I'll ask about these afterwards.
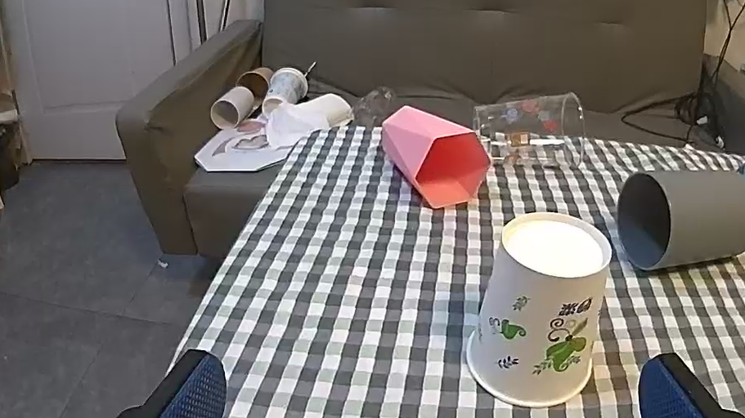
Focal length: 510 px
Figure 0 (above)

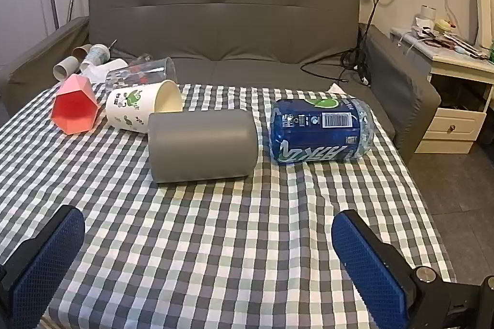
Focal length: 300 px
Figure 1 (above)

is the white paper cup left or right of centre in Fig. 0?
right
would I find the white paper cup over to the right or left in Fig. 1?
left
